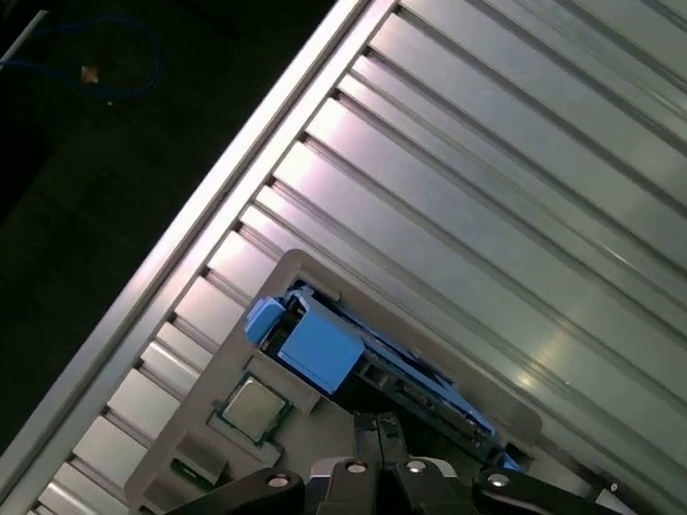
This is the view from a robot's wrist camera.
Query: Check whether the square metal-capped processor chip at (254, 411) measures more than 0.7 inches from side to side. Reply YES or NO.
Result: YES
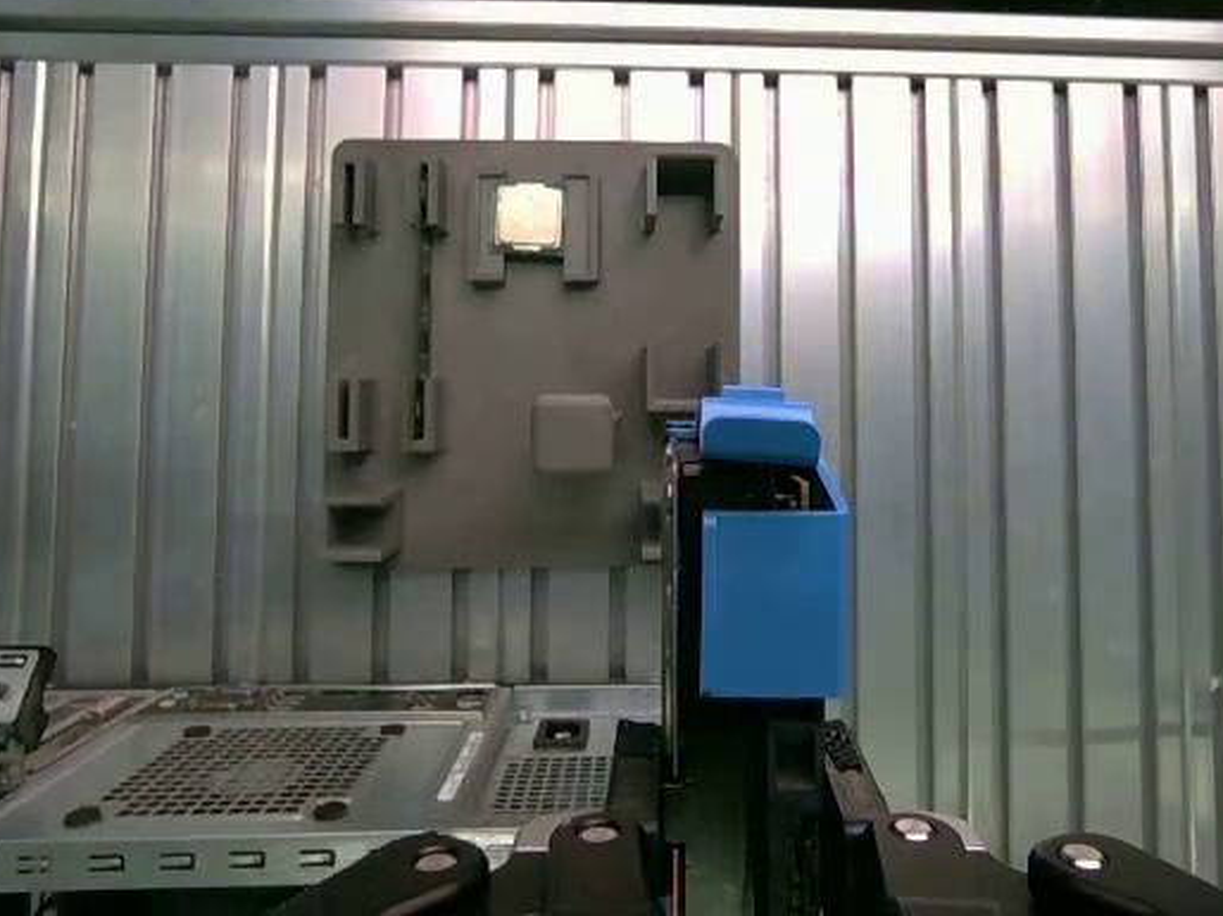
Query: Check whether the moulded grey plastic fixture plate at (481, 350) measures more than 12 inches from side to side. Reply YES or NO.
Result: NO
